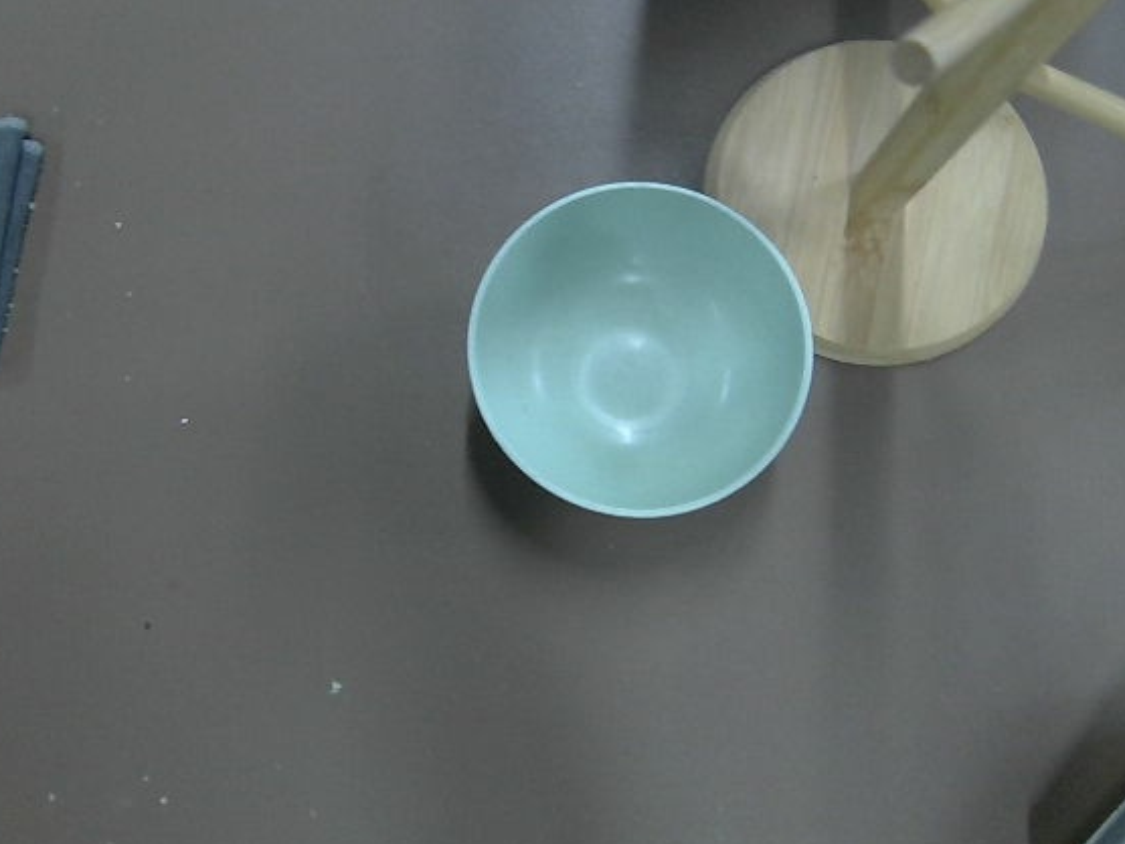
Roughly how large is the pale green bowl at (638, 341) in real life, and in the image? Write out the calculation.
Actual size ≈ 13.4 cm
Edge pixels: (468, 350), (810, 350)
Size in pixels = 810 - 468 = 342 px
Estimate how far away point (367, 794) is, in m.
0.401
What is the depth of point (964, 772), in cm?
38.8
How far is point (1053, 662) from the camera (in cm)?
39.4
